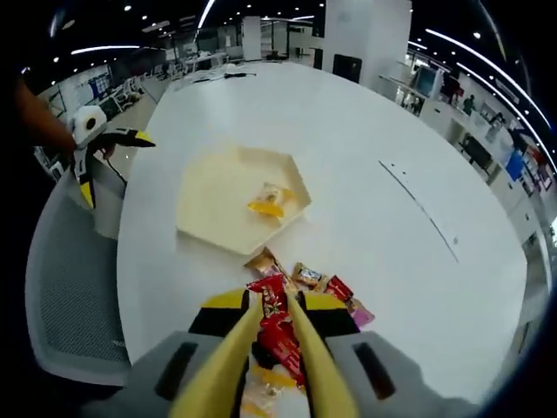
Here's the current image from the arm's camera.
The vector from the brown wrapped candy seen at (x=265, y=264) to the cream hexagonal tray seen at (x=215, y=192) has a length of 16.1 centimeters.
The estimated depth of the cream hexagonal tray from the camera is 30.7 centimeters.
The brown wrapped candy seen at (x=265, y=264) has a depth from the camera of 21.9 centimeters.
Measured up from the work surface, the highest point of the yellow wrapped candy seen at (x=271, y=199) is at 3.1 centimeters.
